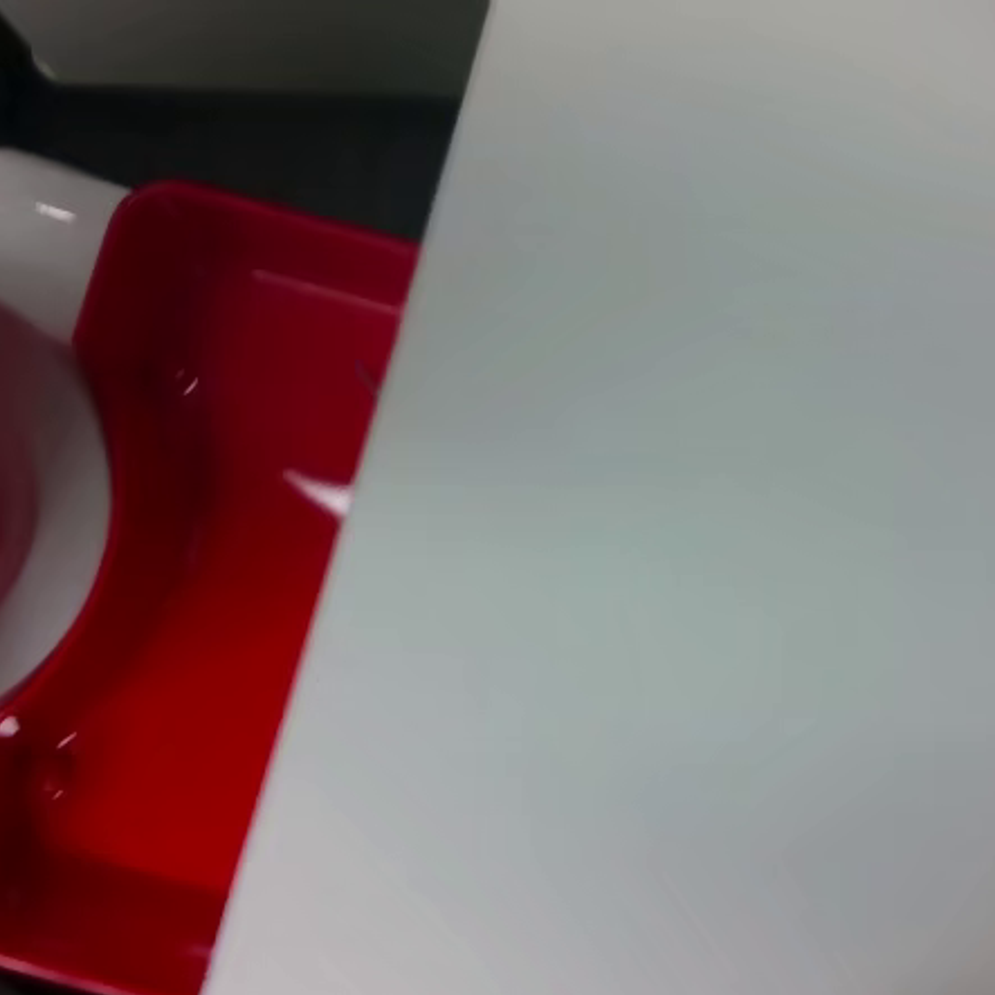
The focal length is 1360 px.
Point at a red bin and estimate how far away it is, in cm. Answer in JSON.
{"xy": [178, 677], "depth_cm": 70.4}
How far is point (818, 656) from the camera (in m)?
0.200
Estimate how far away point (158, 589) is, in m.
0.693
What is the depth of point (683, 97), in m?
0.209
